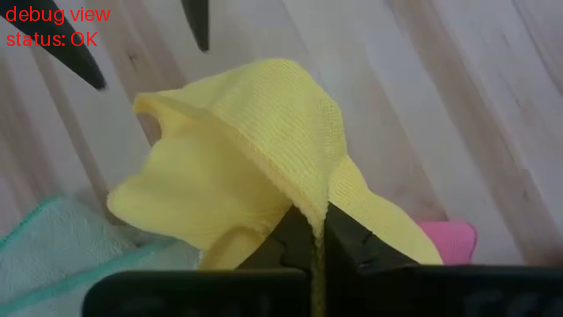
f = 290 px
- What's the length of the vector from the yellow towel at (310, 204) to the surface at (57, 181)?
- Approx. 18.0 cm
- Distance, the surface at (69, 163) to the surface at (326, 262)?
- Approx. 18.8 cm
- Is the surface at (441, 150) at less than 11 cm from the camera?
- No
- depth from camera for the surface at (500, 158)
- Approx. 23.5 cm
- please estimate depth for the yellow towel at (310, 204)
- Approx. 9.3 cm
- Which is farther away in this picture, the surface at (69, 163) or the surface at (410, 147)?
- The surface at (410, 147)
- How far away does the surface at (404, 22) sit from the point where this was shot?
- Approx. 23.6 cm
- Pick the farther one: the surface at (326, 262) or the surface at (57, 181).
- The surface at (57, 181)
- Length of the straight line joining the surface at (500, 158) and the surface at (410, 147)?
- Approx. 8.1 cm
